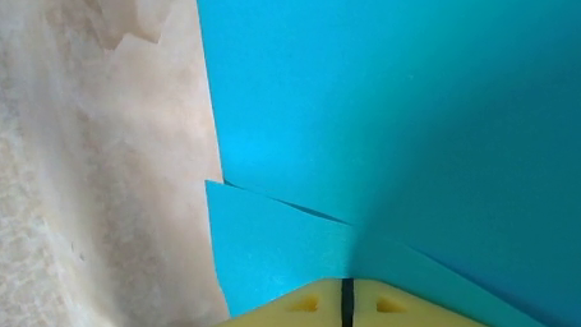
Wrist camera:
Is the gripper to the left of the creased teal paper at (275, 249) in the image? (yes/no) Answer: no
how should the end effector move to reach the layered teal sheet at (479, 13), relative to itself Answer: Should be 1.7 cm right, 5.6 cm up and 0.4 cm back.
How far forward is the creased teal paper at (275, 249), measured from the fingertips along where the gripper points? Answer: Roughly 1.8 cm.
